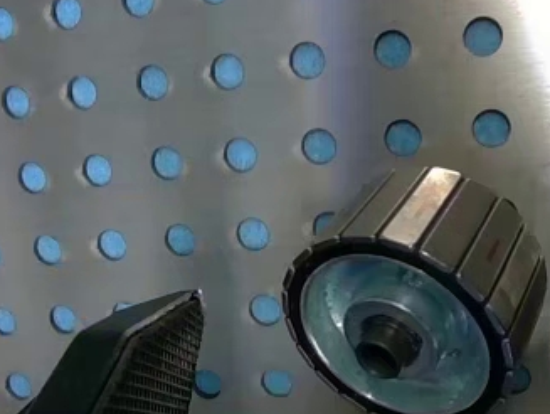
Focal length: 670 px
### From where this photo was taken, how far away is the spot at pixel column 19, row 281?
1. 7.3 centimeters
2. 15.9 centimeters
2

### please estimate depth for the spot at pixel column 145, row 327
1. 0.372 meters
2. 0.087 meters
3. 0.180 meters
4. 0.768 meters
2

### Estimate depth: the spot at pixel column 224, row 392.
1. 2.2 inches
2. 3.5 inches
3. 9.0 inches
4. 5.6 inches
4

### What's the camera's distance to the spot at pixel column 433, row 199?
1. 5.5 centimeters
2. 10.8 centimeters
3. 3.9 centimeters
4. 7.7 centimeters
2

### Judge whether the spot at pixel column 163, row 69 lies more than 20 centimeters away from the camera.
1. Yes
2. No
2

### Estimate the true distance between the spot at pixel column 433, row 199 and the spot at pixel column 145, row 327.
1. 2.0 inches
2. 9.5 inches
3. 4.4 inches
1

